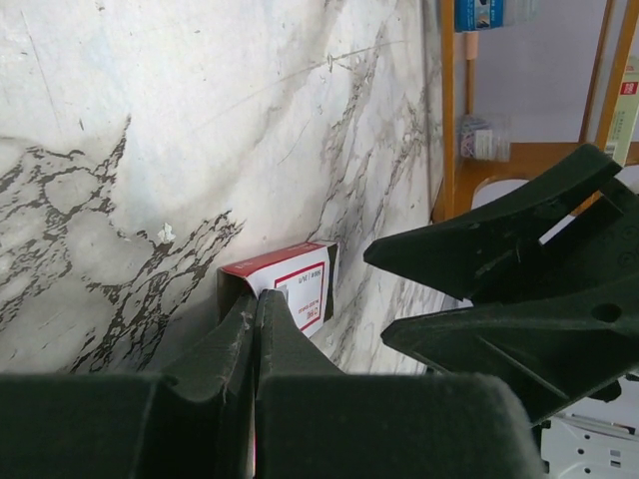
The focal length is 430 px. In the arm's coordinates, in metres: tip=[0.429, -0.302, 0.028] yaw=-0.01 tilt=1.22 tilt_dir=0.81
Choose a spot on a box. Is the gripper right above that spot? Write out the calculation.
Box: pixel (296, 269)
Where the gripper would land: (238, 296)
Offset right in the picture ≈ 0.023 m
Offset up in the picture ≈ 0.007 m
Picture right, in the arm's axes = (cos(yaw), sin(yaw)) = (cos(-0.01), sin(-0.01)) = (1.000, -0.010)
Picture up, in the arm's axes = (-sin(yaw), cos(yaw)) = (0.010, 1.000)
Move = offset right × picture right + offset up × picture up = 0.023 × (1.000, -0.010) + 0.007 × (0.010, 1.000) = (0.023, 0.007) m
Target = tip + move = (0.429, -0.302) + (0.023, 0.007) = (0.452, -0.295) m
Distance to move = √(0.023² + 0.007²) = 0.024 m
Lined up (within 0.02 m)? 0.024 ≥ 0.02, so no
